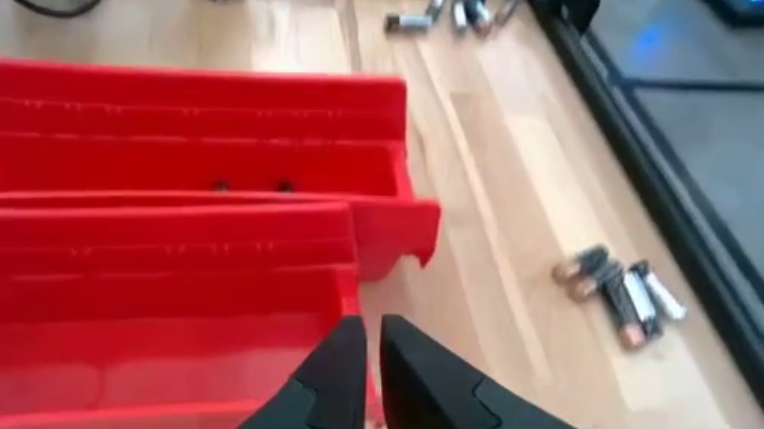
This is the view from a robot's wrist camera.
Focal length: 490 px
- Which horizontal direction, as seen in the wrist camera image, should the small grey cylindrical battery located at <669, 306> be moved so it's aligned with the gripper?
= left
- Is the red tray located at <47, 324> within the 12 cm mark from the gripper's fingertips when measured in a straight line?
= no
